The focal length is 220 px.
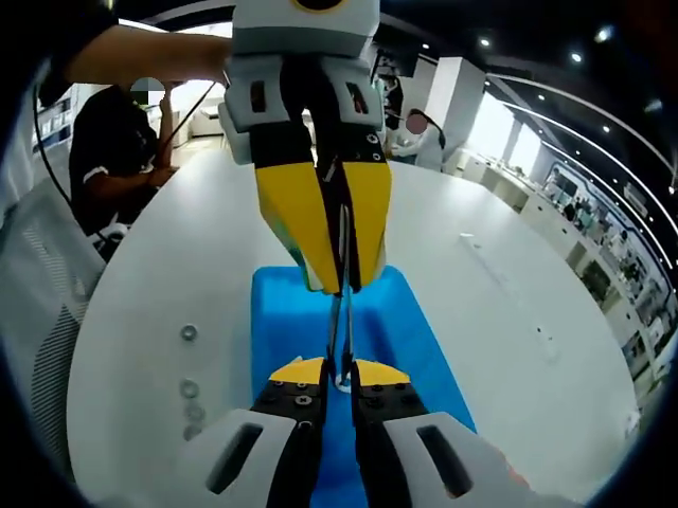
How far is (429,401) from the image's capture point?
128mm

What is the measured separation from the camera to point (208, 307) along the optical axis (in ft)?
0.58

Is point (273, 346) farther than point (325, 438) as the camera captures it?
Yes

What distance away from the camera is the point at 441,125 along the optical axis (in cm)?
316.8

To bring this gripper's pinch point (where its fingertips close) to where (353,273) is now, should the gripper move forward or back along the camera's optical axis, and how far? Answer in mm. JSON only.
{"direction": "back", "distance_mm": 48}

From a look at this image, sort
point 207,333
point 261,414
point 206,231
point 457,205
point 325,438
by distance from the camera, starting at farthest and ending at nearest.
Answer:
1. point 457,205
2. point 206,231
3. point 207,333
4. point 325,438
5. point 261,414

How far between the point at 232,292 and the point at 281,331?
0.213 ft

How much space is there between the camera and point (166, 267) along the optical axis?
0.20m

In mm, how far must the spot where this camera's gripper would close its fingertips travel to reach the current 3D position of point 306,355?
53

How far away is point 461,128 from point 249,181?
4.36m

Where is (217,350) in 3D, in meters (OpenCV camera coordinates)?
(-0.099, 0.074, 0.150)

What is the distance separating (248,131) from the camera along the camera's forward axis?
0.231 feet

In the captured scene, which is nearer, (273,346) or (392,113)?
(273,346)

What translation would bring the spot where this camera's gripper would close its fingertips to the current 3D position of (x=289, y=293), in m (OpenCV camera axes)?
(-0.045, -0.034, 0.049)

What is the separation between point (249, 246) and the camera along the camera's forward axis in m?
0.25

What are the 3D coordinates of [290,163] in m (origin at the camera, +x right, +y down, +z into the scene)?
(-0.017, -0.033, 0.071)

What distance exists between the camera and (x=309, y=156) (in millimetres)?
74

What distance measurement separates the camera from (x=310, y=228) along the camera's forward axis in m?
0.07

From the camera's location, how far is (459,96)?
9.132 ft

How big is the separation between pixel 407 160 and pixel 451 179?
130.7cm

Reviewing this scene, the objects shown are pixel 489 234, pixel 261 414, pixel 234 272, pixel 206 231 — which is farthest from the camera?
pixel 489 234

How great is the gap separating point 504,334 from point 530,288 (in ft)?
0.60

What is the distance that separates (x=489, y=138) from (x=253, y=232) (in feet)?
16.95

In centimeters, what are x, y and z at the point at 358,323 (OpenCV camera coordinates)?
(1.6, 5.8, 19.8)

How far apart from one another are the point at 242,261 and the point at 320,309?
106 millimetres

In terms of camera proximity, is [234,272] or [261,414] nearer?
[261,414]

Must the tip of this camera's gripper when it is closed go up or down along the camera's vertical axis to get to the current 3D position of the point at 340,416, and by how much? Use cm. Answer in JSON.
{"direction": "down", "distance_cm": 5.0}
